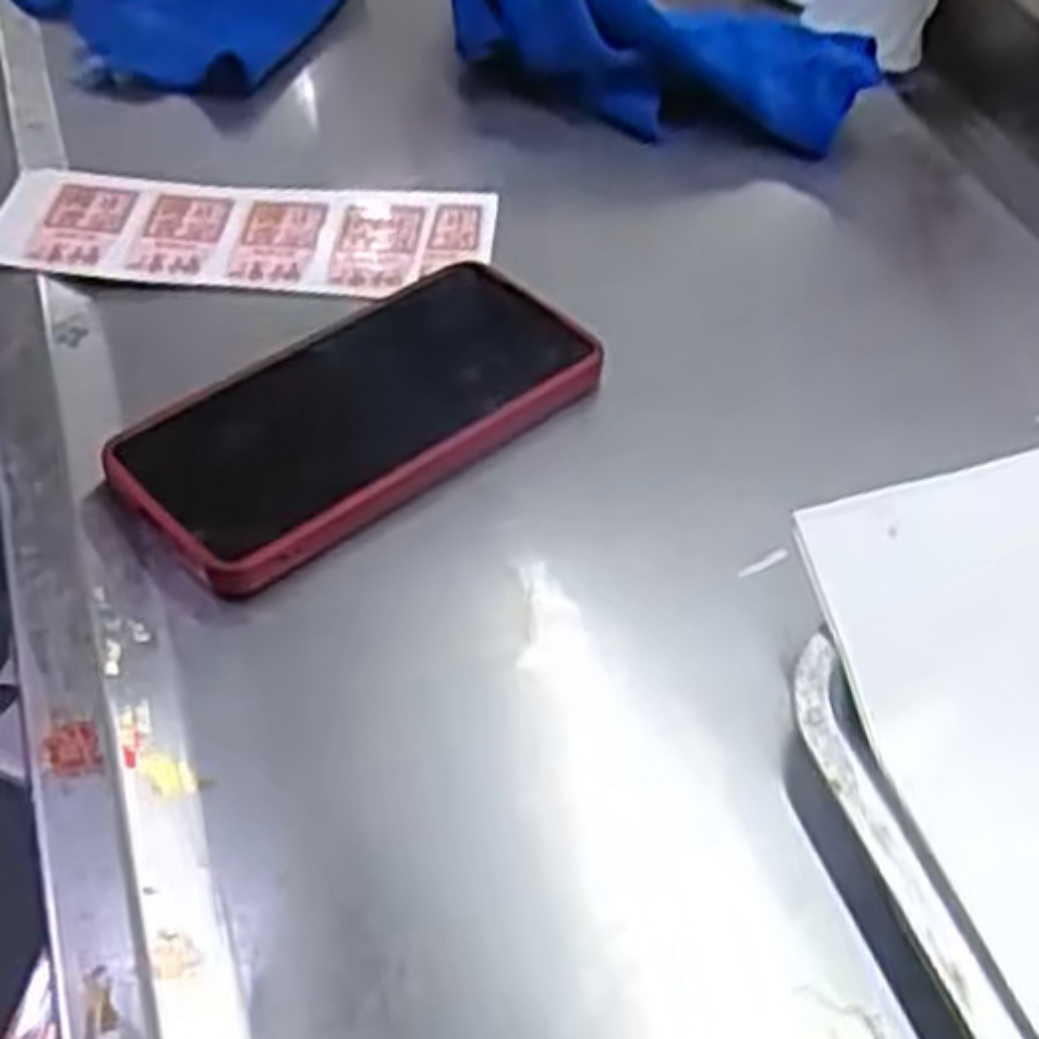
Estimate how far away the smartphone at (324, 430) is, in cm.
51.6
